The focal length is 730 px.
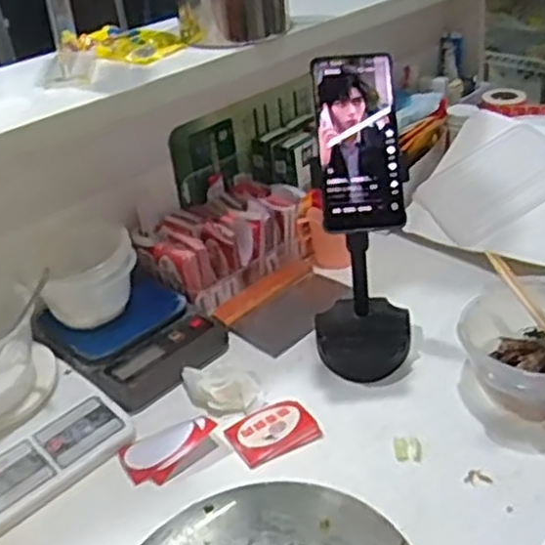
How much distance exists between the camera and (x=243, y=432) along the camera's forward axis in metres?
0.702

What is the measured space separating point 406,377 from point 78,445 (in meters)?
0.322

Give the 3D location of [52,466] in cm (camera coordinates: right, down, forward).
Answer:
(-19.8, 17.4, 68.9)

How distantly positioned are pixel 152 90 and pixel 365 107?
25.1 centimetres

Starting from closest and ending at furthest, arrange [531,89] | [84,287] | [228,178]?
[84,287] → [228,178] → [531,89]

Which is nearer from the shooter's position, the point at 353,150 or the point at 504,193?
the point at 353,150

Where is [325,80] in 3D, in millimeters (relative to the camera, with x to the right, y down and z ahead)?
(48, -174, 647)

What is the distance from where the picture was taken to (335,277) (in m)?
0.909

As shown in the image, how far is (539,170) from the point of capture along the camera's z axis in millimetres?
923

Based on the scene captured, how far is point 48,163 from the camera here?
2.885ft

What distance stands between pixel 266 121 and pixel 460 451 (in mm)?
559

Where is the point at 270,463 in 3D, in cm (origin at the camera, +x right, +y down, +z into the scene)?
(-0.1, 16.8, 66.6)

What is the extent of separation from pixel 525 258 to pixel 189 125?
44.6 centimetres

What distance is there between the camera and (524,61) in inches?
79.42

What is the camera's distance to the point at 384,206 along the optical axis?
0.640 m

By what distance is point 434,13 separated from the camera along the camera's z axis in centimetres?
120.8

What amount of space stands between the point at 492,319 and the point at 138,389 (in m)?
0.396

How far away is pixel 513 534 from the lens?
0.582m

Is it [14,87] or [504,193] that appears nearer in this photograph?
[14,87]

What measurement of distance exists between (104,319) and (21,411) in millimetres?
140

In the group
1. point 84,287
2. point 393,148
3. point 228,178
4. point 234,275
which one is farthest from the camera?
point 228,178

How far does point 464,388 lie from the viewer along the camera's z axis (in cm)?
72.2

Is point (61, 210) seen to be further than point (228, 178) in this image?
No
